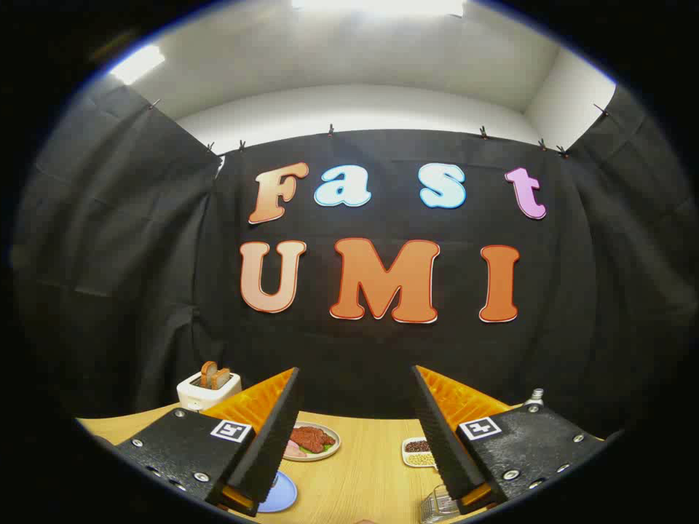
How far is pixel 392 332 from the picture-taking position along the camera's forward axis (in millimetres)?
765

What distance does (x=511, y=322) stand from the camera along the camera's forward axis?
691 millimetres

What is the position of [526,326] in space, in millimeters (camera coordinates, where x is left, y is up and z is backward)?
(-656, -267, -675)

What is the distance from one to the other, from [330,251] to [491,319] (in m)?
0.648

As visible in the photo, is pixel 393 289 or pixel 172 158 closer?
pixel 393 289

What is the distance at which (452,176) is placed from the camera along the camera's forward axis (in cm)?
85.0

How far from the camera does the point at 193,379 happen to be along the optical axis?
45.0 cm

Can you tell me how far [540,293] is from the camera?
68.8cm

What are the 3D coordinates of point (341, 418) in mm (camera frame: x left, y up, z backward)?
(29, -561, -594)

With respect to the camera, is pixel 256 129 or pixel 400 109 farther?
pixel 256 129

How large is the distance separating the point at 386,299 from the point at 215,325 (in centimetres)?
77.0

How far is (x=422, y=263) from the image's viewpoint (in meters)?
0.791

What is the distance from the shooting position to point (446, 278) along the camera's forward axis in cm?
76.9

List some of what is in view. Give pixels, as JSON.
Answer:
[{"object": "wire cutlery holder", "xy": [437, 503]}, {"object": "round blue plate", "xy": [280, 493]}]

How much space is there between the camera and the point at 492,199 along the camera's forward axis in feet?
2.625

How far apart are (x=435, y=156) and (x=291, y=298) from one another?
894mm

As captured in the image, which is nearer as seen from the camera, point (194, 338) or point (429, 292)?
point (429, 292)

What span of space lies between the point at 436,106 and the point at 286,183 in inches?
39.82
